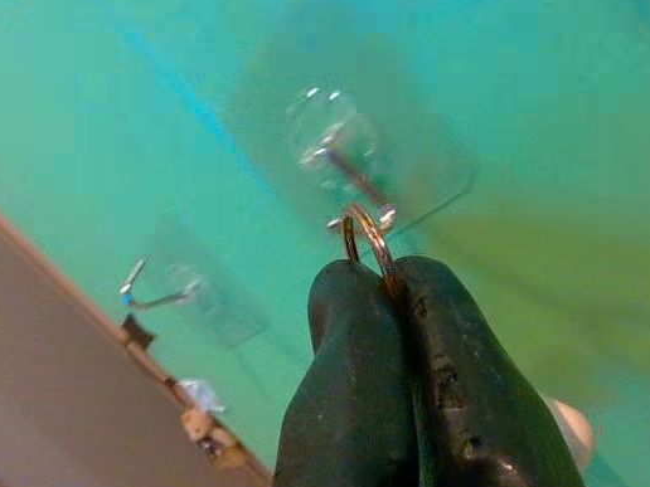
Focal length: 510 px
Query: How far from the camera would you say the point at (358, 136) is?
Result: Close to 5.0 inches.
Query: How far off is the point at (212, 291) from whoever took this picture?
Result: Close to 8.3 inches.
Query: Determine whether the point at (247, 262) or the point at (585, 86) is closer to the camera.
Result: The point at (585, 86).
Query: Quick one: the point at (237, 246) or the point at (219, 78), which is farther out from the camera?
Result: The point at (237, 246) is the farther one.
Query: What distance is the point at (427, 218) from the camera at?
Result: Close to 5.1 inches.
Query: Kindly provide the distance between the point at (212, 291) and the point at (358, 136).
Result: Approximately 4.3 inches.
